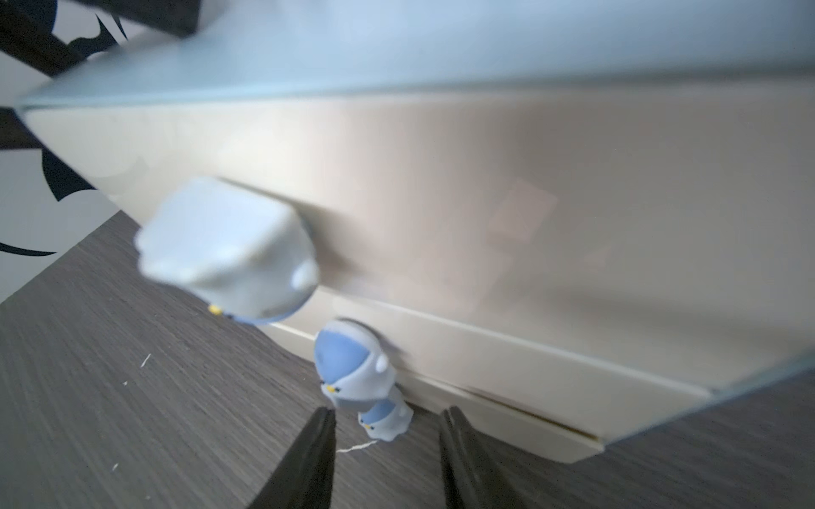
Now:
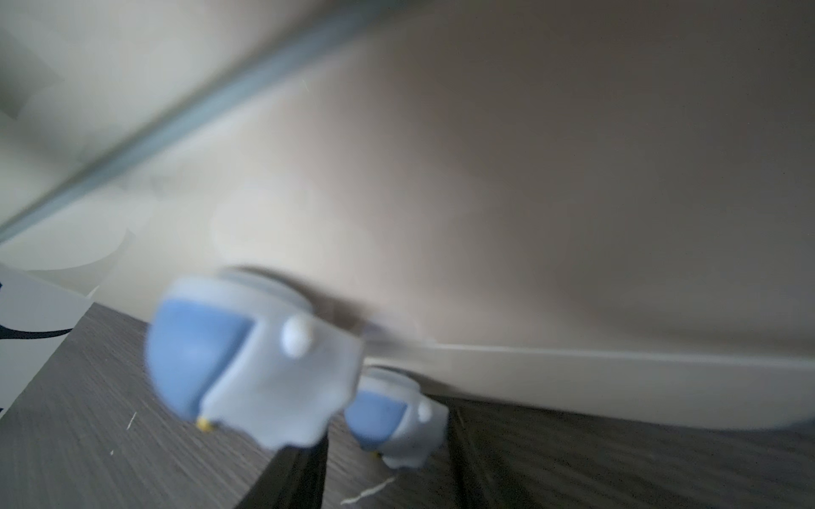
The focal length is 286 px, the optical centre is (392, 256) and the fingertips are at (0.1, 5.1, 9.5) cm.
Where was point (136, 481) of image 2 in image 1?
[154, 410]
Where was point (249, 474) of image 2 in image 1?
[264, 422]
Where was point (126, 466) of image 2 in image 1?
[142, 396]
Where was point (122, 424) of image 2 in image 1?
[135, 361]
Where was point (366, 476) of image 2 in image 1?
[356, 437]
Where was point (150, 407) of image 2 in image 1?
[165, 353]
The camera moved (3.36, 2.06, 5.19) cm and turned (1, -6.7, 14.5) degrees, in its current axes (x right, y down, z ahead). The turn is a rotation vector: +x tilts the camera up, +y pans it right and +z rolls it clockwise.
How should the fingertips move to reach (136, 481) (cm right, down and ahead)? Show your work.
In image 1: (154, 410)
Lens distortion: small
Corrected for the turn = (154, 410) rotated by (-1, 6.7, -14.5) degrees = (245, 452)
Shift in x = 245 - 136 = 109 px
Pixels from centre = 245 - 392 = -147 px
Depth = (focal length * move right - pixels from centre * move ahead) / shift = (286 * 3.36 - (-147) * 5.19) / 109 = (960.96 - (-762.93)) / 109 = 1723.89 / 109 = 15.8 cm
Right of the camera ≈ -14.2 cm
Down from the camera ≈ 11.7 cm
Offset = (right, down, depth) - fingertips = (-14.2, 11.7, 15.8) - (0.1, 5.1, 9.5) = (-14.3, 6.6, 6.3) cm
Between the fingers? no
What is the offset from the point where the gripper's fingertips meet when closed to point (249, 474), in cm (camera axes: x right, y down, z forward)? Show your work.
In image 1: (264, 422)
Lens distortion: small
Corrected for the turn = (264, 422) rotated by (-1, 6.7, -14.5) degrees = (345, 445)
Shift in x = 345 - 249 = 96 px
Pixels from centre = 345 - 392 = -47 px
Depth = (focal length * move right - pixels from centre * move ahead) / shift = (286 * 3.36 - (-47) * 5.19) / 96 = (960.96 - (-243.93)) / 96 = 1204.89 / 96 = 12.6 cm
Right of the camera ≈ -6.4 cm
Down from the camera ≈ 9.0 cm
Offset = (right, down, depth) - fingertips = (-6.4, 9.0, 12.6) - (0.1, 5.1, 9.5) = (-6.5, 3.9, 3.1) cm
Between the fingers? no
